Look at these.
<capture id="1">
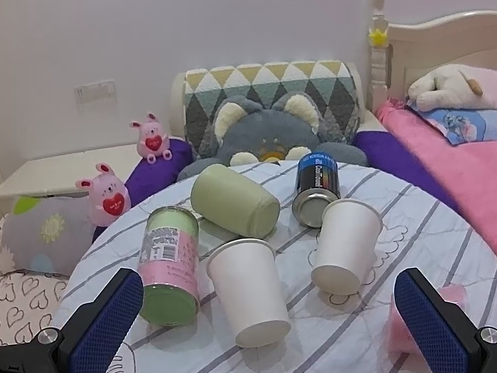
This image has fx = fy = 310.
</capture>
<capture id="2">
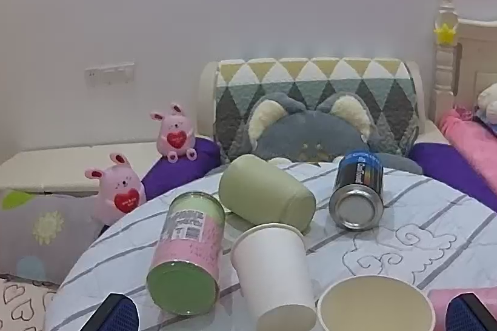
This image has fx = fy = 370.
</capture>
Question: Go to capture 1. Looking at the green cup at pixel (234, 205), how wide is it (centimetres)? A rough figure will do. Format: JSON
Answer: {"result_cm": 7}

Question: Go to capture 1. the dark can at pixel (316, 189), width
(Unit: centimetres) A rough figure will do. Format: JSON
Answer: {"result_cm": 6}

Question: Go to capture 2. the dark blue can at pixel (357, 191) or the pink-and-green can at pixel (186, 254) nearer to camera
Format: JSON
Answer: {"result": "pink-and-green can"}

